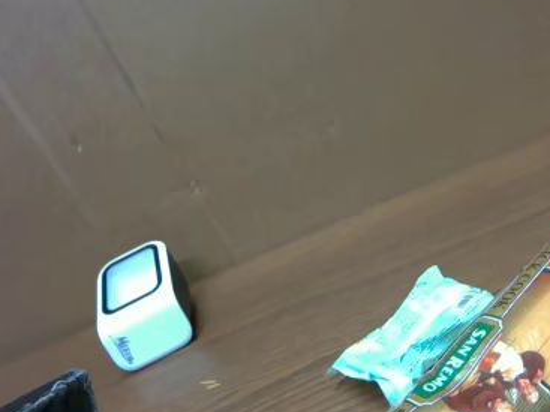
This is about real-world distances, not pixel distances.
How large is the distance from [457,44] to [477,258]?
0.272 meters

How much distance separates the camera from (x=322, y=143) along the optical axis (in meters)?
0.608

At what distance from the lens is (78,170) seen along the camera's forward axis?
643 mm

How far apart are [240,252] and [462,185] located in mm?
304

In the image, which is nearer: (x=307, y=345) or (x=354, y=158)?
(x=307, y=345)

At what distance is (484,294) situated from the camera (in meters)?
0.344

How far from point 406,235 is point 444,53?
22.4 centimetres

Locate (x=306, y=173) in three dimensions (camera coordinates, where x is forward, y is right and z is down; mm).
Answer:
(624, 42, -42)

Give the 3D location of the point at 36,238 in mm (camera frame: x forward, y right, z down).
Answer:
(684, -314, 45)

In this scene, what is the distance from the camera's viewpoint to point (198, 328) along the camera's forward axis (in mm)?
563

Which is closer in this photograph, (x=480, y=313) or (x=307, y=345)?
(x=480, y=313)

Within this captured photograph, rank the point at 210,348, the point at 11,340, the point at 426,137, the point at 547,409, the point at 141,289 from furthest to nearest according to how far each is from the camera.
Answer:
the point at 11,340 > the point at 426,137 > the point at 141,289 > the point at 210,348 > the point at 547,409

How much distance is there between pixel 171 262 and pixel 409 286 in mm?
291

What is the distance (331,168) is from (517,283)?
33.8cm

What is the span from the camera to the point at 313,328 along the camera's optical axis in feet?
1.485

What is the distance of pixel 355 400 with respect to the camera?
347mm

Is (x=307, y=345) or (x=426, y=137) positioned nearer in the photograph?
(x=307, y=345)

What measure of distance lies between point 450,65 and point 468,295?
12.78 inches

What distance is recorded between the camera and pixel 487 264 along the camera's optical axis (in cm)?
41.1

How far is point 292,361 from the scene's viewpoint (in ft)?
1.395

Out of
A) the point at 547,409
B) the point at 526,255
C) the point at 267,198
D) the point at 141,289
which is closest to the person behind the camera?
the point at 547,409

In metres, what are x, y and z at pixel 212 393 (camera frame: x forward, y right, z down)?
(0.440, -0.055, 0.168)

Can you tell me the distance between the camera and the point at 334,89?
22.98 inches
